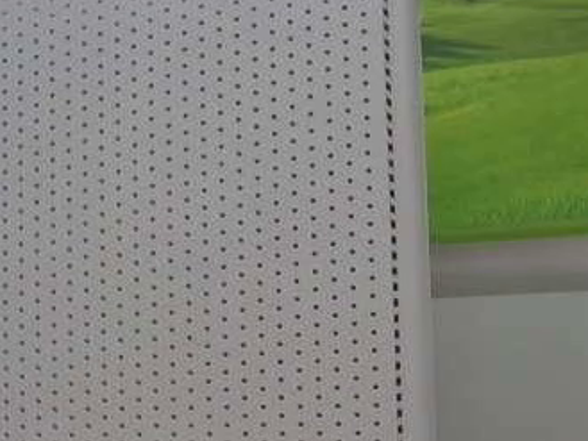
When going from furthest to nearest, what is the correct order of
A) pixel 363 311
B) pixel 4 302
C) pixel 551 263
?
1. pixel 551 263
2. pixel 4 302
3. pixel 363 311

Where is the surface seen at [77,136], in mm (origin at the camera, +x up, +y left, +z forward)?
(78, 205, 693)

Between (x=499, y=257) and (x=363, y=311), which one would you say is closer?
(x=363, y=311)

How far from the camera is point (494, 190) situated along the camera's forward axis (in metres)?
1.097

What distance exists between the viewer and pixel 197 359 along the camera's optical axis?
63.1 centimetres

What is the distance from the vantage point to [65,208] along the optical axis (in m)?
0.684

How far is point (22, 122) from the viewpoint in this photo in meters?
0.708

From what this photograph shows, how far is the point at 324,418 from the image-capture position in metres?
0.597

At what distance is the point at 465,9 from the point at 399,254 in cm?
67.4

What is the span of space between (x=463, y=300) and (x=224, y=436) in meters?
0.575

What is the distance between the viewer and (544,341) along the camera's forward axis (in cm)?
104.3

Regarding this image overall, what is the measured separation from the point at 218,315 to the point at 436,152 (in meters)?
0.606

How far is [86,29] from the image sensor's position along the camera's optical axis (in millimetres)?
709

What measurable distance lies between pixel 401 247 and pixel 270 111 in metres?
0.171

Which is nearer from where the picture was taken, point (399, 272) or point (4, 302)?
point (399, 272)

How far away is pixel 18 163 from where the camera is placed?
2.303 ft

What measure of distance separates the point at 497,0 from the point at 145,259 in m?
0.769

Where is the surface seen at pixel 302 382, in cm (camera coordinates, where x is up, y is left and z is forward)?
(-14.3, -0.8, 60.7)

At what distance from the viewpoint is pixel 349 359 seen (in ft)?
1.973

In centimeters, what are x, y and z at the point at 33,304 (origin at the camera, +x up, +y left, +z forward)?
(-8.1, 24.8, 67.6)

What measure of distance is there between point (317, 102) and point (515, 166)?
552mm

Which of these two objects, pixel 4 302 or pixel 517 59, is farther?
pixel 517 59

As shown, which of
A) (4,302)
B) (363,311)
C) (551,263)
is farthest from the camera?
(551,263)
